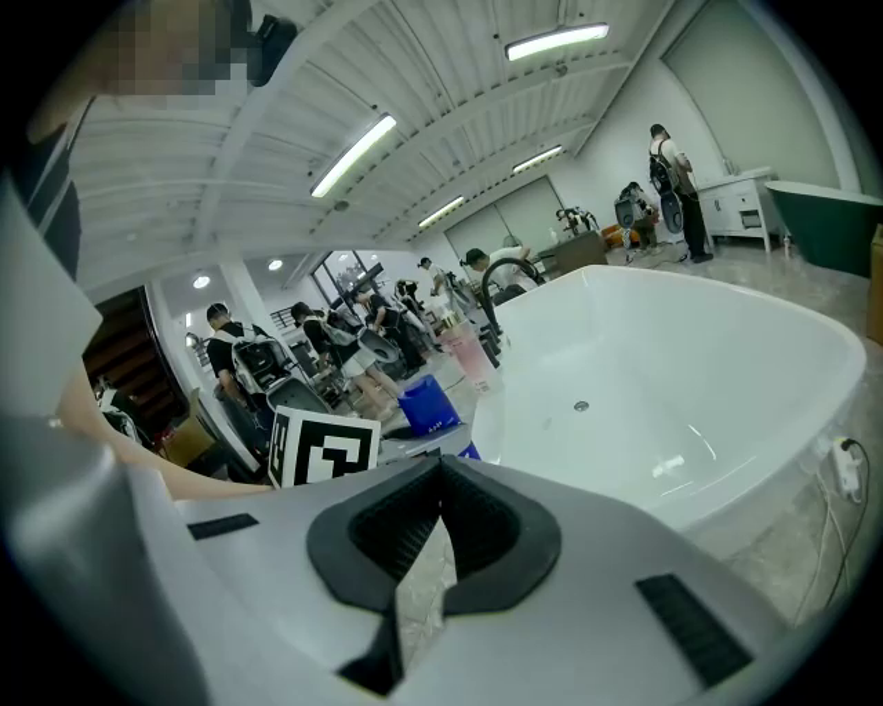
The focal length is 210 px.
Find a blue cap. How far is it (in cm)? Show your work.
Position in the image: (429, 404)
Opposite edges: (407, 420), (447, 396)
Size in the image = √((447 - 407)² + (420 - 396)²) = 47 px
Actual size ≈ 5.4 cm
Distance from the camera = focal length · actual size / size in the image = 210 · 5.4 / 47 = 24.1 cm
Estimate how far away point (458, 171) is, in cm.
333.2
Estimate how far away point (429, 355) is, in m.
3.543
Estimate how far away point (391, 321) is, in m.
2.862
